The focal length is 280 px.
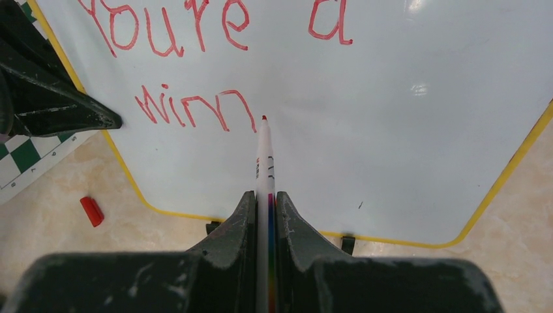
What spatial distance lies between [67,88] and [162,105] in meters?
0.08

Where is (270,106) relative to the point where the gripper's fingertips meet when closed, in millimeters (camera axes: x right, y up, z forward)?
(0, 59, 64)

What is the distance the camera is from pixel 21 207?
0.39 m

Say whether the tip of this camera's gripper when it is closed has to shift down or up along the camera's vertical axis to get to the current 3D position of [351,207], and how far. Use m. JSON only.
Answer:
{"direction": "down", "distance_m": 0.027}

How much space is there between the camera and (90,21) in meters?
0.19

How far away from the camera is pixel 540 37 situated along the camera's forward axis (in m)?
0.15

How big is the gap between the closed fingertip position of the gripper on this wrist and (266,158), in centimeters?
2.5

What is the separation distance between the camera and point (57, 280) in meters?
0.03

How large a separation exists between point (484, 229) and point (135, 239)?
41.9cm

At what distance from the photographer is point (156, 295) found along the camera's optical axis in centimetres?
3.2

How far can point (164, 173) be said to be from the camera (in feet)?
0.94

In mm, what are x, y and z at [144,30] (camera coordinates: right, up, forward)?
(-90, 87, 190)

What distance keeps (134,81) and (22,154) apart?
31.3cm

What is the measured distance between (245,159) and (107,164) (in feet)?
0.78

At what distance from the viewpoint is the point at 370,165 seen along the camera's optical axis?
0.23m

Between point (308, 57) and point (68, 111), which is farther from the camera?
point (68, 111)

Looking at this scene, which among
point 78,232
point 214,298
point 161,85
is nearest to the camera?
point 214,298

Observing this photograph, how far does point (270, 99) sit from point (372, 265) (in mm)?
184

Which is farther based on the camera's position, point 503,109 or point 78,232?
point 78,232

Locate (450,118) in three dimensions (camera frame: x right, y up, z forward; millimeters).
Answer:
(120, 28, 192)

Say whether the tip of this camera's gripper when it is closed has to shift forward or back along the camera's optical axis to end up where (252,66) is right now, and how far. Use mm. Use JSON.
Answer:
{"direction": "forward", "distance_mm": 45}

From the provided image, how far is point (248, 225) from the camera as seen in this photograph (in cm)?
9.4

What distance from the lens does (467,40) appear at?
6.26 inches

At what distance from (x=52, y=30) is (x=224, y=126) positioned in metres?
0.14

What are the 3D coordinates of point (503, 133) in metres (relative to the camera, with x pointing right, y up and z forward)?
(0.157, 0.017, 0.192)

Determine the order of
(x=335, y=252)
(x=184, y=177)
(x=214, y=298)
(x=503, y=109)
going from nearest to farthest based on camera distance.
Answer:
(x=214, y=298), (x=335, y=252), (x=503, y=109), (x=184, y=177)

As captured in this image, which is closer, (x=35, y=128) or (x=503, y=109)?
(x=503, y=109)
